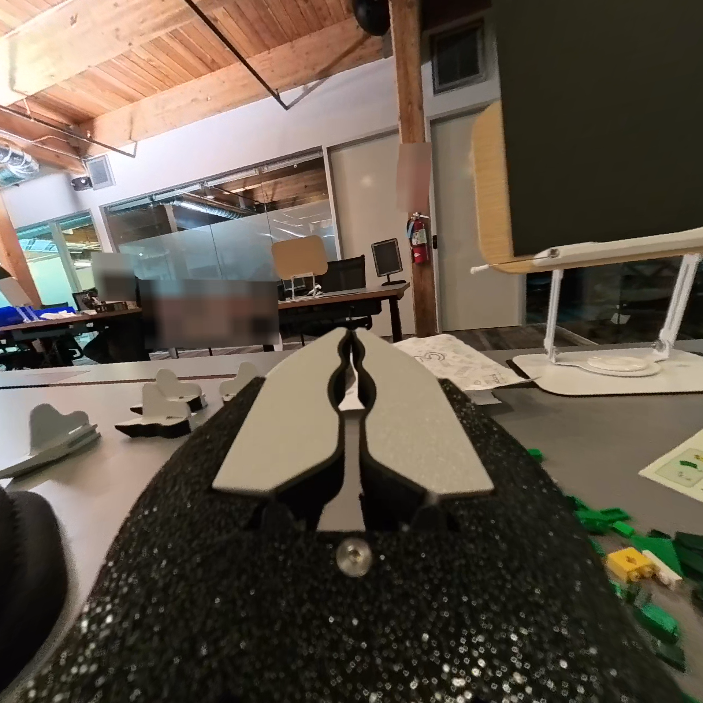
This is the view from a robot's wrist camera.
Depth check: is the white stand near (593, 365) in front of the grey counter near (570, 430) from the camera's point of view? no
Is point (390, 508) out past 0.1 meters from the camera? no
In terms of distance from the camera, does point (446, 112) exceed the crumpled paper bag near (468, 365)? yes
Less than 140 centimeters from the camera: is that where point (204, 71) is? no
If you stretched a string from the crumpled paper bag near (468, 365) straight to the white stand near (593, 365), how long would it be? 0.193 meters
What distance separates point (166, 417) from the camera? 0.328 meters
